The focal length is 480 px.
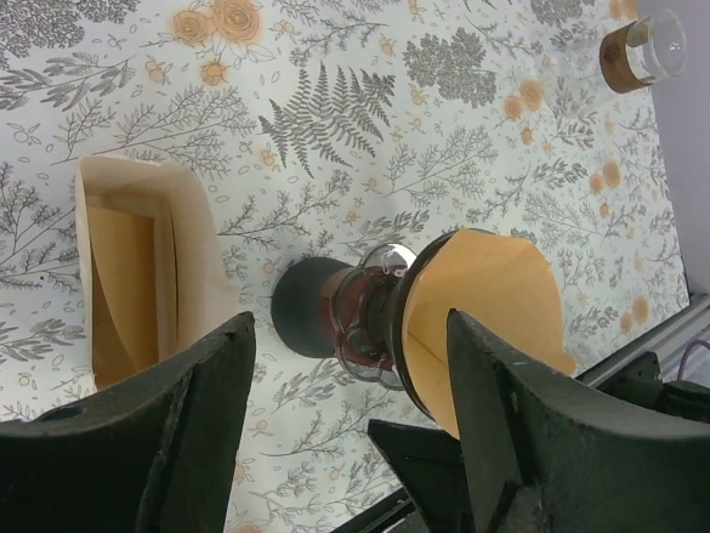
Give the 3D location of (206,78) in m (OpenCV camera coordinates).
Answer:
(-0.123, -0.156, 0.391)

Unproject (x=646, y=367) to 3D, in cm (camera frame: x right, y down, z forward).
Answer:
(41.6, 14.4, 67.5)

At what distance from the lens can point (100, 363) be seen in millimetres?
255

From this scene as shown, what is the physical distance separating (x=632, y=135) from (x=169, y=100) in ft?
2.100

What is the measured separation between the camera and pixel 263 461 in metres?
0.410

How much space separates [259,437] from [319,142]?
26.8 centimetres

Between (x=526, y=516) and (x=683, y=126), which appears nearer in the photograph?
(x=526, y=516)

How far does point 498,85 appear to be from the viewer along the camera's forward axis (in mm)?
554

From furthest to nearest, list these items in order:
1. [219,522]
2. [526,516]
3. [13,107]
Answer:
[13,107], [219,522], [526,516]

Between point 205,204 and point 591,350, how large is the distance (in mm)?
560

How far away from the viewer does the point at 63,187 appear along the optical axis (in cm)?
34.0

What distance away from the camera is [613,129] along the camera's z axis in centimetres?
66.5

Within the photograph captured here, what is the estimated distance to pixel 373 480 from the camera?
0.463 meters

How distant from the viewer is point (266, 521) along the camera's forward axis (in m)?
0.410

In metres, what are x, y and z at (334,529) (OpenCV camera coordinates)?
(-0.019, 0.245, 0.442)

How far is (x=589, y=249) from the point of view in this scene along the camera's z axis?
2.071 feet

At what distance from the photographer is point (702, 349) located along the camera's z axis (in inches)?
30.22

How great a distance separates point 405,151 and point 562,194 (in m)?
0.246

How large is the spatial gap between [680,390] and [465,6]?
0.517 meters

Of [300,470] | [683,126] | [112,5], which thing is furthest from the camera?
[683,126]

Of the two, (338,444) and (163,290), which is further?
(338,444)

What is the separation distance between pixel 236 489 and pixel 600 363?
0.500 m
